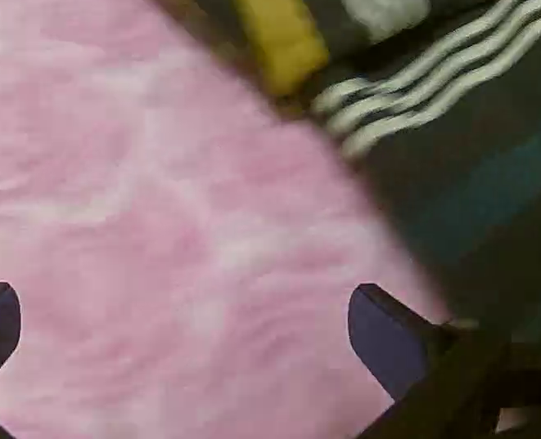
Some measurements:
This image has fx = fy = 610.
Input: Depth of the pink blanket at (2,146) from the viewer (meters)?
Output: Approximately 0.316 meters.
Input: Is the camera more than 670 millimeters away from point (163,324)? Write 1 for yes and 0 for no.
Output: 0
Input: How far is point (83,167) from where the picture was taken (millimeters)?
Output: Approximately 309 millimeters.
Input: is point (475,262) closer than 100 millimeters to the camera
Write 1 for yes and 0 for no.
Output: 0
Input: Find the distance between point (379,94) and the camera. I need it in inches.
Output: The depth is 12.0 inches.
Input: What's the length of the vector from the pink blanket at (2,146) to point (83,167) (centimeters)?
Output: About 5.3 centimeters apart.
